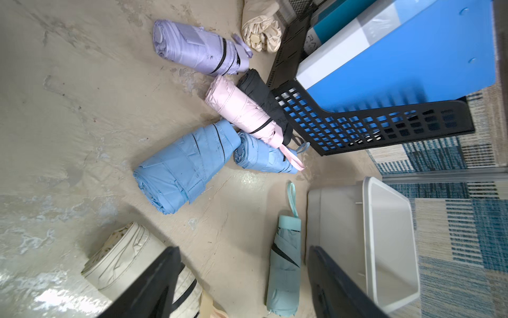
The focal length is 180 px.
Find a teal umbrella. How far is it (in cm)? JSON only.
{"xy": [283, 264], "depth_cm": 32.9}
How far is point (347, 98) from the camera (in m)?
0.362
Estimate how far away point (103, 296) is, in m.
0.197
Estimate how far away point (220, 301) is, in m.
0.276
